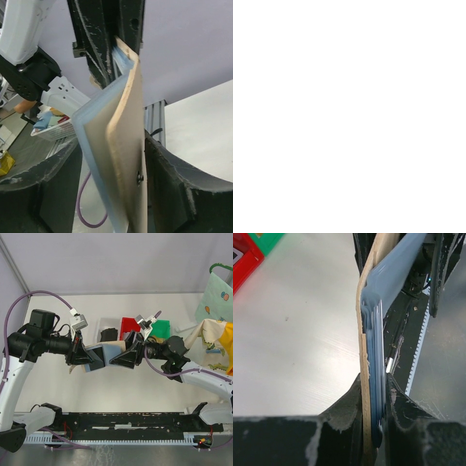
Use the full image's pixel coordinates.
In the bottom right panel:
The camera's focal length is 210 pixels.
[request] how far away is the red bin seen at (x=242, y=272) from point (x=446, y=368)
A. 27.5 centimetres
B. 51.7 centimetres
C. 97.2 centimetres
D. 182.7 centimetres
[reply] B
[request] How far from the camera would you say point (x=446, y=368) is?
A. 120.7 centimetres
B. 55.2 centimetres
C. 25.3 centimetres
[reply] B
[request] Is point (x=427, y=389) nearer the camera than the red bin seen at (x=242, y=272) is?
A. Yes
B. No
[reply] B
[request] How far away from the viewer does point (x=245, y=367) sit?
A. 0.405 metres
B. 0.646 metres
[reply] A
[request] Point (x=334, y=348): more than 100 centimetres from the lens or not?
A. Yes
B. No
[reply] B
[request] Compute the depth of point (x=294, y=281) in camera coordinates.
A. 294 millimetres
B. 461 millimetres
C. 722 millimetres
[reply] B
